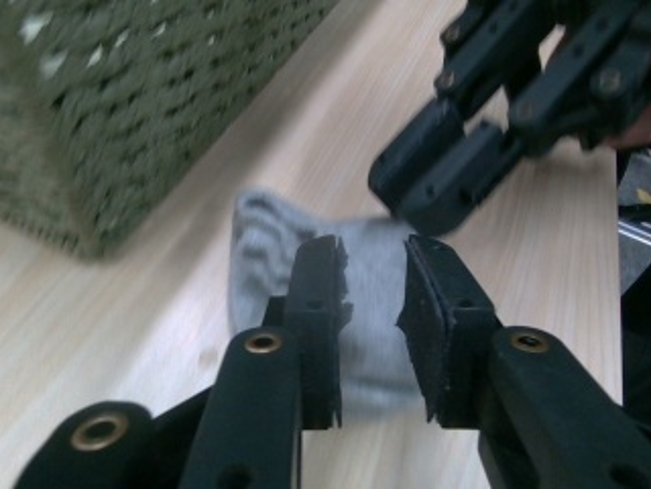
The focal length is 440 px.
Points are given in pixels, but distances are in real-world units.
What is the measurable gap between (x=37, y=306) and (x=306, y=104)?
0.501 ft

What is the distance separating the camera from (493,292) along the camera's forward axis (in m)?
0.188

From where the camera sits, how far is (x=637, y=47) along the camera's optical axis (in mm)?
121

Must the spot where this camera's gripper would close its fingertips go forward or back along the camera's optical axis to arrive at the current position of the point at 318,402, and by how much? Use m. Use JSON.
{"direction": "back", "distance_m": 0.041}

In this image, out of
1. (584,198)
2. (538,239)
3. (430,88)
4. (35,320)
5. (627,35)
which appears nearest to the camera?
(627,35)

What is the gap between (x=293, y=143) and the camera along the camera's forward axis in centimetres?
21.4

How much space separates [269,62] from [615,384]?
0.214 meters

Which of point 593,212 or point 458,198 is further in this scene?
point 593,212

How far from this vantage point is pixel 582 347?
182 millimetres

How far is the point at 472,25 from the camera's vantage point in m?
0.154

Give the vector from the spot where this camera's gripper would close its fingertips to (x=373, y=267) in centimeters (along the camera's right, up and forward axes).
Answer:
(0.5, 0.0, 3.4)

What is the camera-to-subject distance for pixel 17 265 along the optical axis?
154 millimetres

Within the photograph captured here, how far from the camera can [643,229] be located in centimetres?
117.1

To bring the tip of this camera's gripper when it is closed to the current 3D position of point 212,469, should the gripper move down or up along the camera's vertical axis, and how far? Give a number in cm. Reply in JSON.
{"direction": "down", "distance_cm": 1.7}

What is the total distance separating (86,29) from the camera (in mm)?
110

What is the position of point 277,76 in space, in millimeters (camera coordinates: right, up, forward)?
(-26, 91, 239)

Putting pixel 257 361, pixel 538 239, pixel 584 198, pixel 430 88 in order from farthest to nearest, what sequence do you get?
1. pixel 430 88
2. pixel 584 198
3. pixel 538 239
4. pixel 257 361

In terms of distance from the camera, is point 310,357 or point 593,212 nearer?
point 310,357

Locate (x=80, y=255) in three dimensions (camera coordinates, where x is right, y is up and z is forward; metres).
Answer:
(-0.088, -0.004, 0.158)

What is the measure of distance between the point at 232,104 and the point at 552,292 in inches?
6.60

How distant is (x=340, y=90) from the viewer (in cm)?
24.4

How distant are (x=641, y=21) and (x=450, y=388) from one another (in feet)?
0.392

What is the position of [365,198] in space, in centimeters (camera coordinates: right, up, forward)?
(1.8, 2.1, 20.3)

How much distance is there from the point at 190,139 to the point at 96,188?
0.051 meters

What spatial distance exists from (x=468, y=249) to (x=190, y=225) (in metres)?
0.121

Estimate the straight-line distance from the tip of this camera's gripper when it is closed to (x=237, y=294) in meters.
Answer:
0.059

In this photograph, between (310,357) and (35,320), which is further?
(35,320)
